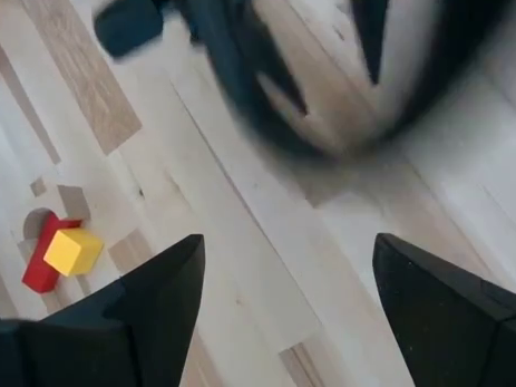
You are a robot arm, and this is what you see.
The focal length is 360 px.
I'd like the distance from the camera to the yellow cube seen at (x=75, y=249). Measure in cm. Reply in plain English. The estimated depth of the yellow cube seen at (x=75, y=249) from the camera is 30 centimetres.
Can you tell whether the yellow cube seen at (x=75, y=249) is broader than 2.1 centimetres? Yes
